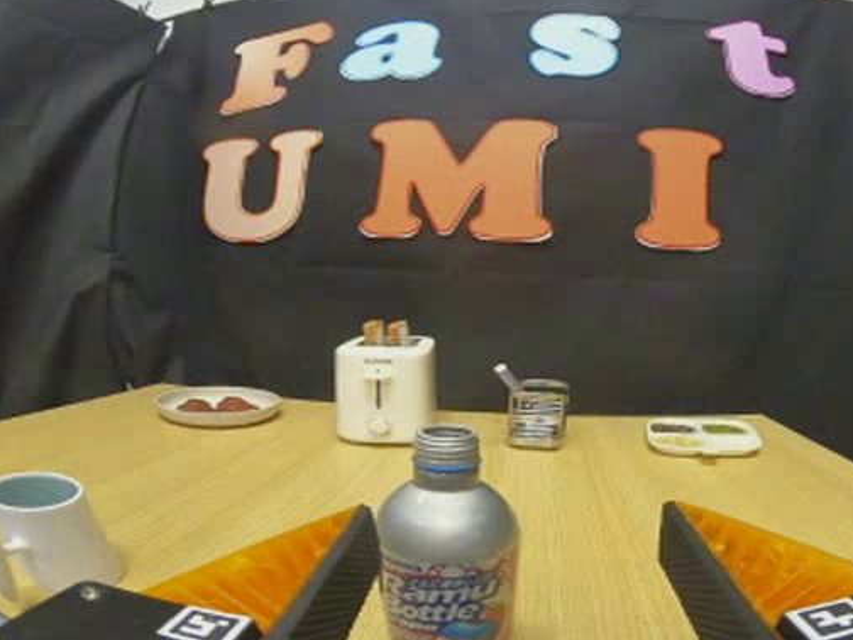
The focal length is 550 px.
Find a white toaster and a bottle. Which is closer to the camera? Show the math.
White toaster: at (385, 375), depth ≈ 74.3 cm
Bottle: at (452, 535), depth ≈ 22.9 cm
Depths: 22.9 < 74.3
Closer to the camera: bottle
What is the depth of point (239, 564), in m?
0.10
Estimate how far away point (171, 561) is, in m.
0.33
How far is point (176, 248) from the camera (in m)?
1.05
